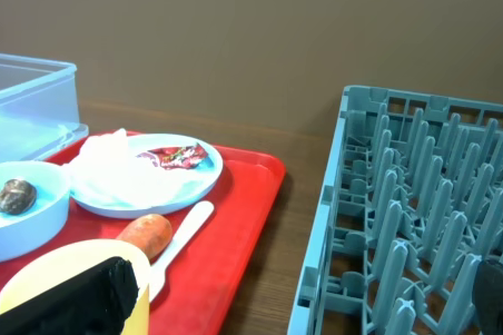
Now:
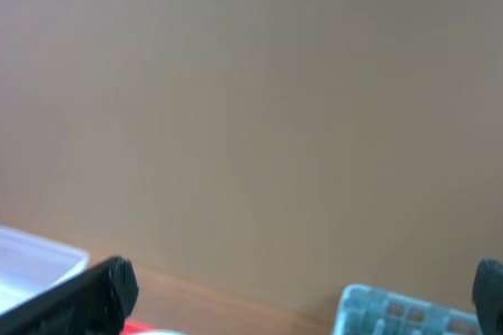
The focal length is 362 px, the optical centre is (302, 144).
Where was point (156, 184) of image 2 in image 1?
[141, 4]
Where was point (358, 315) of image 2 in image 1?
[360, 117]
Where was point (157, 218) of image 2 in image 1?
[146, 46]
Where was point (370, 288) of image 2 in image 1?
[368, 87]
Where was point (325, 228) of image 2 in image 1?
[321, 26]
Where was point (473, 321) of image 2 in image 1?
[472, 106]
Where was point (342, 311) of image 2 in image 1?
[344, 97]
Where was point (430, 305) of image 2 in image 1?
[429, 96]
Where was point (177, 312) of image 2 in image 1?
[177, 132]
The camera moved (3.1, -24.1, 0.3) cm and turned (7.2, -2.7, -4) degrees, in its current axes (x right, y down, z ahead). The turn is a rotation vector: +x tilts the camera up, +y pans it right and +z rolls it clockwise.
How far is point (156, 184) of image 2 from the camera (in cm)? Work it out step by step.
In image 1: (141, 4)
Lens distortion: small
Without the rotation = (141, 4) rotated by (-7.2, 2.7, 4) degrees = (175, 47)
Disparity in y = 47 − 184 = -137 px
Pixels from centre = 47 − 144 = -97 px
Depth = (focal length × move down − pixels from centre × move ahead) / disparity = (362 × (-24.1) − (-97) × 0.3) / (-137) = (-8724.2 − (-29.1)) / (-137) = -8695.1 / (-137) = 63.5 cm
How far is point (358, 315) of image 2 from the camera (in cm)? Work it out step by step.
In image 1: (360, 117)
Lens distortion: small
Without the rotation = (360, 117) rotated by (-7.2, 2.7, 4) degrees = (378, 167)
Disparity in y = 167 − 315 = -148 px
Pixels from centre = 167 − 144 = 23 px
Depth = (focal length × move down − pixels from centre × move ahead) / disparity = (362 × (-24.1) − 23 × 0.3) / (-148) = (-8724.2 − 6.9) / (-148) = -8731.1 / (-148) = 59.0 cm
